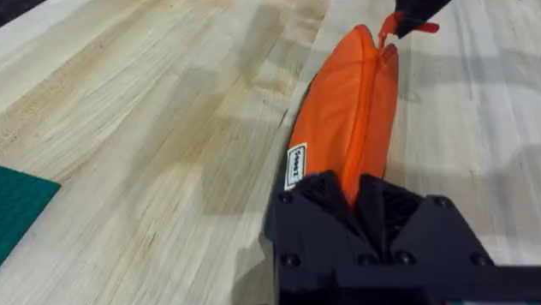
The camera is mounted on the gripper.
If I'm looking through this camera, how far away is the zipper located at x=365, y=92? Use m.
~0.221m
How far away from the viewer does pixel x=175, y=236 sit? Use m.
~0.235m
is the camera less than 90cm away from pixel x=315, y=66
yep
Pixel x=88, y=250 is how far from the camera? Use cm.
~21.8cm
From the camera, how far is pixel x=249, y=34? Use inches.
~16.1in
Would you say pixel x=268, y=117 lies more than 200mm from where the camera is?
yep
